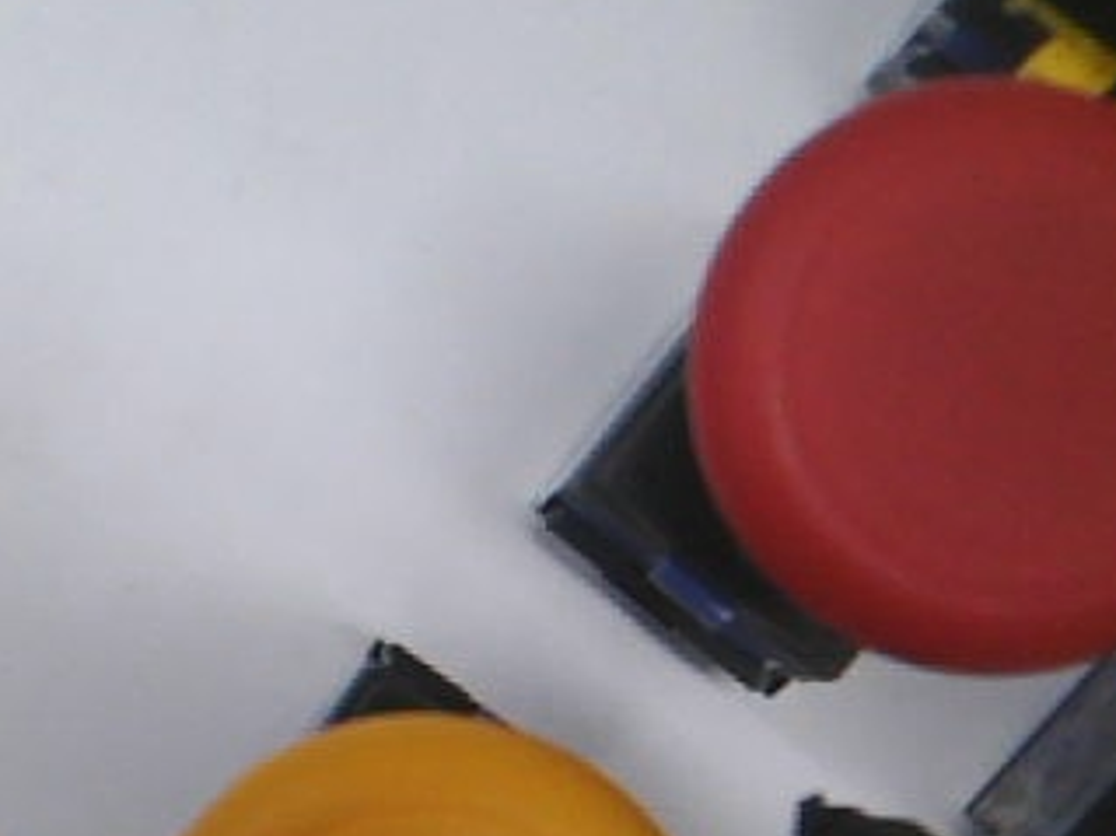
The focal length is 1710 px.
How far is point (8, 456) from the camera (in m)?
0.182
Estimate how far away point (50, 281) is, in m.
0.183
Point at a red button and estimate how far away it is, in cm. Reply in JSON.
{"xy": [995, 358], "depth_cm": 10.9}
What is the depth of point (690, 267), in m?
0.185
